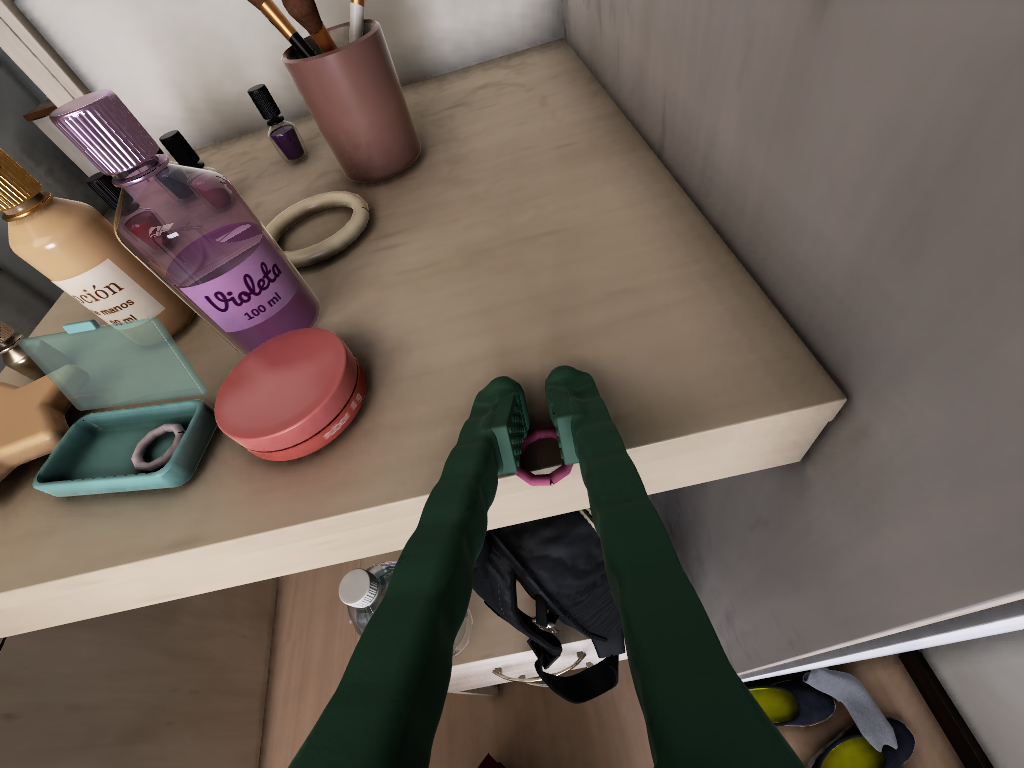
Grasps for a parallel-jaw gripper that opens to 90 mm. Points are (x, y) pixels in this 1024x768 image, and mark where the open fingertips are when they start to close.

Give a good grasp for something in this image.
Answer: [[225, 464], [369, 342]]

